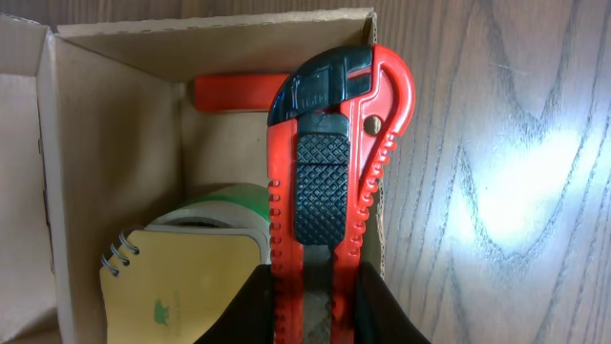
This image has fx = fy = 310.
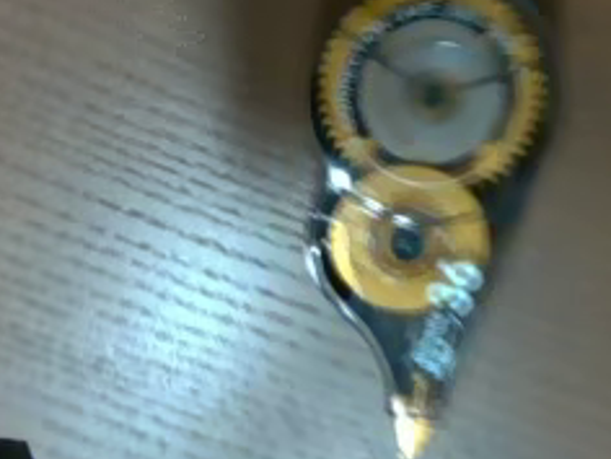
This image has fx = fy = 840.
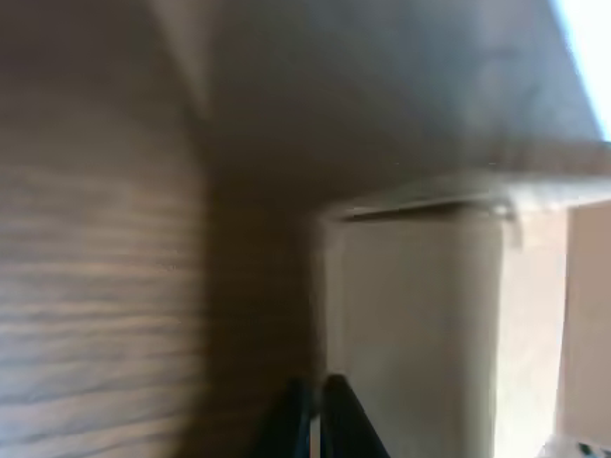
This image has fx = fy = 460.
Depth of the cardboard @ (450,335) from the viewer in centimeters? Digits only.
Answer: 12.9
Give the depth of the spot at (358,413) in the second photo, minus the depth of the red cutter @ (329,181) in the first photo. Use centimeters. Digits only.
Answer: 9.9
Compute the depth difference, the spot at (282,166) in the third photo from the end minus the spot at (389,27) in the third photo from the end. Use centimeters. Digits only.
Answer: -12.6
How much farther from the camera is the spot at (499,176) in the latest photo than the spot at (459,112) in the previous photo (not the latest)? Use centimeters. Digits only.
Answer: 26.4
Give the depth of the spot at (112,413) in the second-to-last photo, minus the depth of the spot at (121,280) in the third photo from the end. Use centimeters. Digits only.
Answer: 4.2
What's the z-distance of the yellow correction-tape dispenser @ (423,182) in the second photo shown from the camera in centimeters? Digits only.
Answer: 15.0
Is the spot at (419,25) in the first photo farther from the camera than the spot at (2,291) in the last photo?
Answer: Yes.
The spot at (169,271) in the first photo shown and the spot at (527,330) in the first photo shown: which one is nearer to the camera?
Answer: spot at (169,271) in the first photo shown
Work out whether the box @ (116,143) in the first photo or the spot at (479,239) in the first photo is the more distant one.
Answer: spot at (479,239) in the first photo
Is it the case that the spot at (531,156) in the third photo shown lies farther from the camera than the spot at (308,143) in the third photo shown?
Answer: Yes.
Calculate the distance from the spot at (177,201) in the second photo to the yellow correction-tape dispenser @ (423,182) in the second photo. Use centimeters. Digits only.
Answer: 4.9
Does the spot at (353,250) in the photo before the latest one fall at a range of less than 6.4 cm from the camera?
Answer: No.
